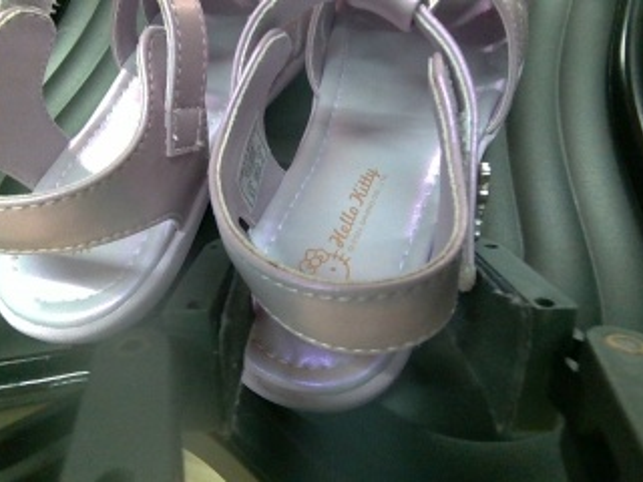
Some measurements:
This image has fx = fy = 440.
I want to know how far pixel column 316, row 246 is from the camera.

10.1 centimetres

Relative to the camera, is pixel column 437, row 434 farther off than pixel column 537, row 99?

No

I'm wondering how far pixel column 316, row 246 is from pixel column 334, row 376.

3.1 centimetres

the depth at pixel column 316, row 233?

10.4 centimetres

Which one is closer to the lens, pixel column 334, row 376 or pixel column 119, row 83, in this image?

Pixel column 334, row 376

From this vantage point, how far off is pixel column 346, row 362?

8.4 centimetres

